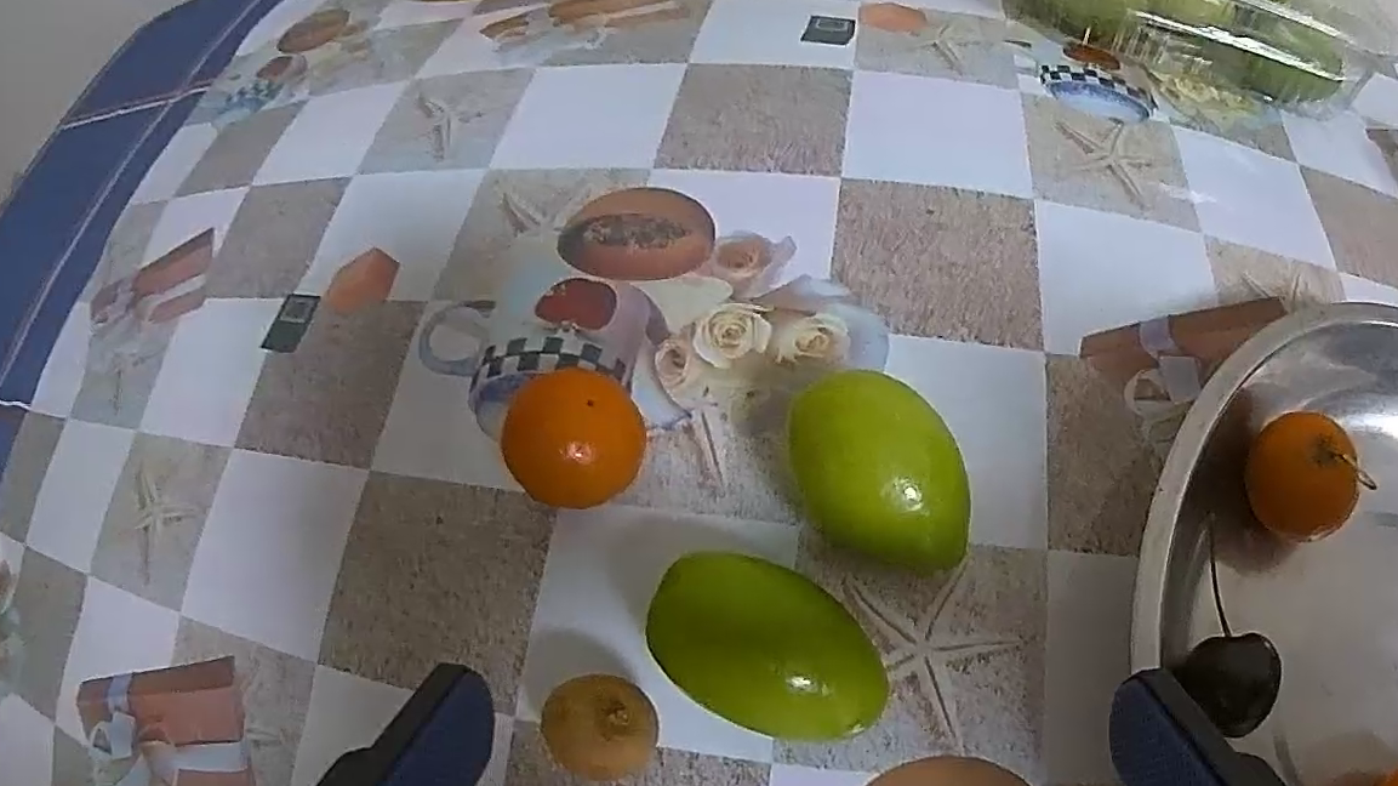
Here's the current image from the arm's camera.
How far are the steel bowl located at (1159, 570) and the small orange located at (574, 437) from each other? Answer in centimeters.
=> 14.2 cm
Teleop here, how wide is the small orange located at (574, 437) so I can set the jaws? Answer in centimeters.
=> 3.5 cm
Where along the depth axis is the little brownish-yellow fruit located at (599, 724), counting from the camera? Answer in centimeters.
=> 15.4 cm
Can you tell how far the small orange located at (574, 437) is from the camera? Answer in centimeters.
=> 17.7 cm
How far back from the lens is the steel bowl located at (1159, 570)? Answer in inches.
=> 6.1 in
